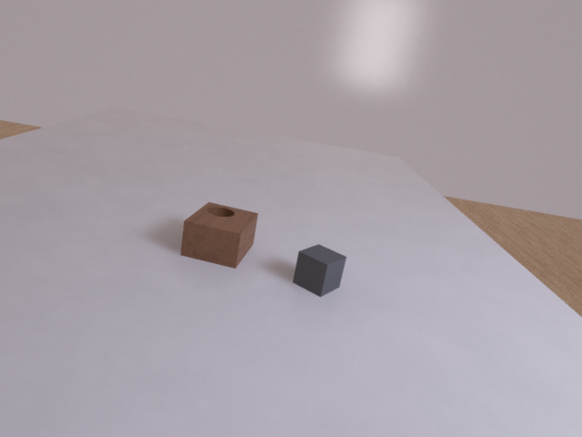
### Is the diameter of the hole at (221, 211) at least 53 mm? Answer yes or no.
no

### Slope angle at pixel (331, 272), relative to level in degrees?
90°

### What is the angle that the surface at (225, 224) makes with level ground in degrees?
0°

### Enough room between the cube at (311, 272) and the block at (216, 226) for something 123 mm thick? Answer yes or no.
no

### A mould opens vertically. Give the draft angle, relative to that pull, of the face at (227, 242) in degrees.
0°

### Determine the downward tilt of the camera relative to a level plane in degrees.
19°

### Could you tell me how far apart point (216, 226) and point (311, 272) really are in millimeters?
109 mm

